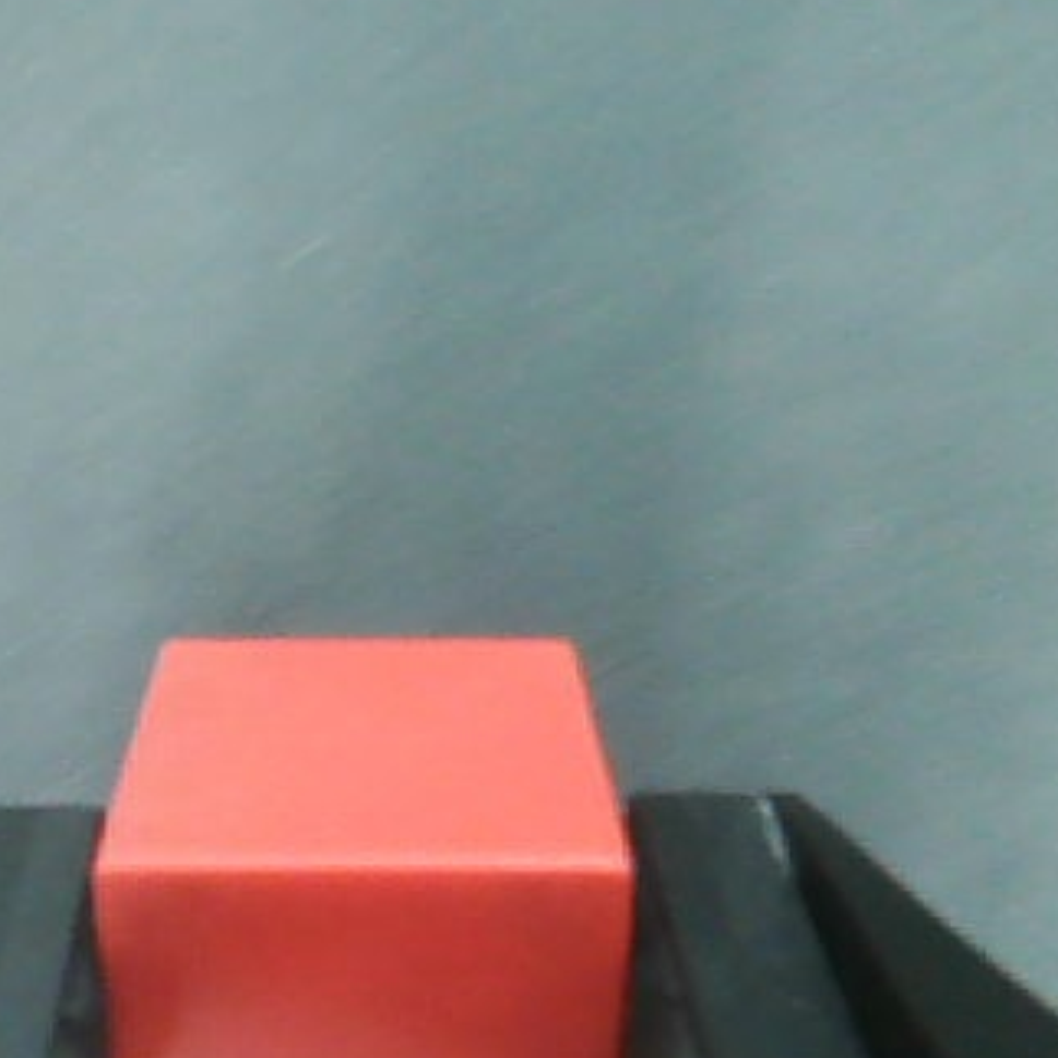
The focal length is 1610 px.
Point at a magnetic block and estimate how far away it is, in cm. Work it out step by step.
Pixel: (365, 866)
Endpoints: (106, 964), (623, 964)
Span in pixels = 623 - 106 = 517 px
Real span ≈ 3.4 cm
Depth = focal length * real span / span in pixels = 1610 * 3.4 / 517 = 10.6 cm
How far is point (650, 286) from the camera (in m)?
0.30
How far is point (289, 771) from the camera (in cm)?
11.5
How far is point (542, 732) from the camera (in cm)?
11.9
